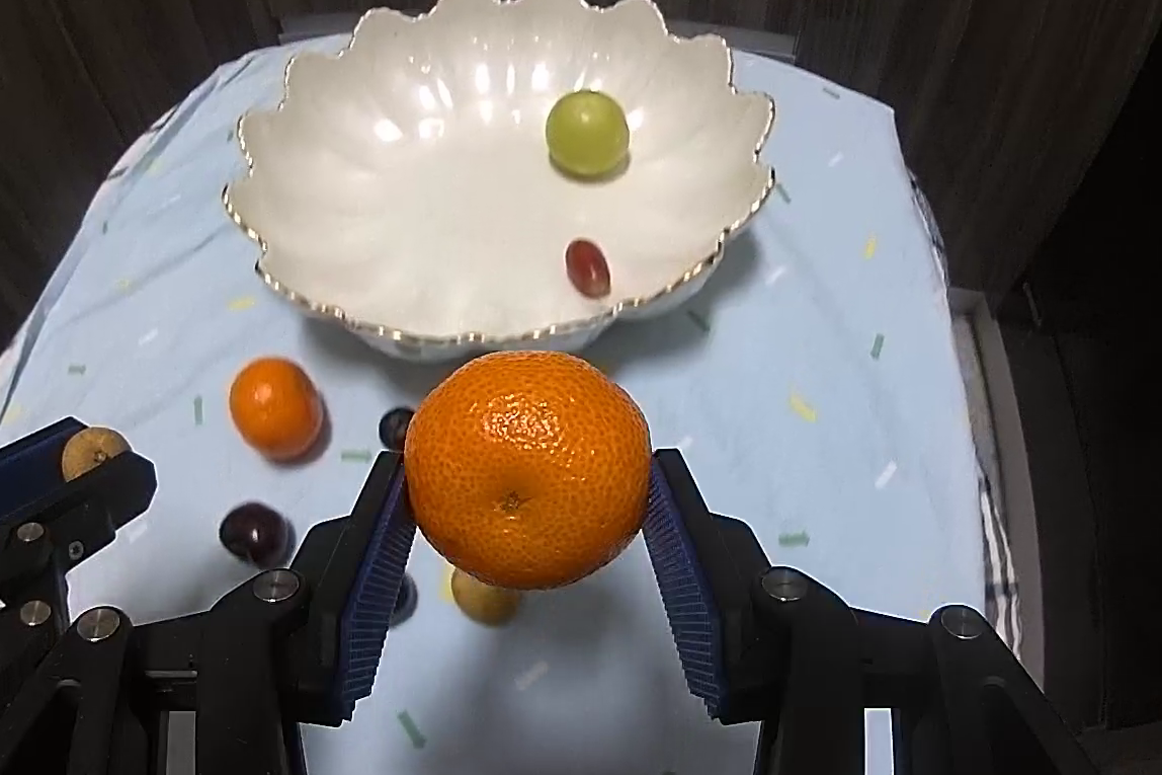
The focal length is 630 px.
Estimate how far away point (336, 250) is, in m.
0.322
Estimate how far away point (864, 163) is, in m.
0.350
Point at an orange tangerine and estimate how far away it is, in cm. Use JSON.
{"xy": [529, 482], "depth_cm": 10.1}
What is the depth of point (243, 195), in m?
0.287
